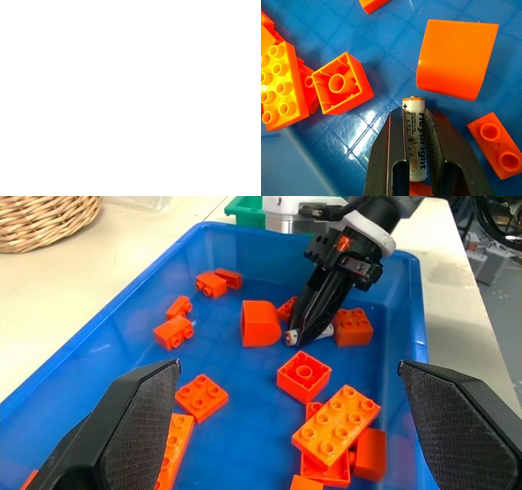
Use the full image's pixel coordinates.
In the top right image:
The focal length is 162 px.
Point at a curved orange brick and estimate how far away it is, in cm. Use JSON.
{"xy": [455, 59], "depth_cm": 8.0}
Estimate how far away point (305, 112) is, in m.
0.11
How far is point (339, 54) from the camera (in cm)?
13.4
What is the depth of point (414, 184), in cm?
9.1
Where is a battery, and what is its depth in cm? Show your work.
Pixel: (415, 139)
Endpoints: (413, 96), (415, 181)
Size in pixels = √((415 - 413)² + (181 - 96)²) = 85 px
Actual size ≈ 4.7 cm
Depth = focal length · actual size / size in pixels = 162 · 4.7 / 85 = 9.0 cm
